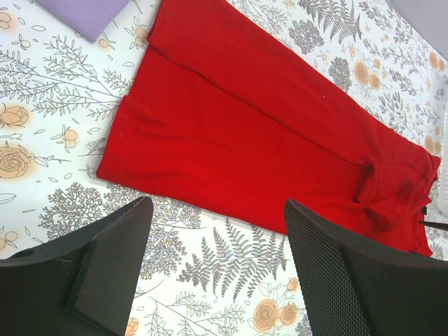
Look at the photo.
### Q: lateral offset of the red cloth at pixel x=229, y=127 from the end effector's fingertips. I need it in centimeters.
right: 1.3cm

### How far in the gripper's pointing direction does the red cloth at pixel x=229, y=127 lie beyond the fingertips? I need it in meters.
about 0.171m

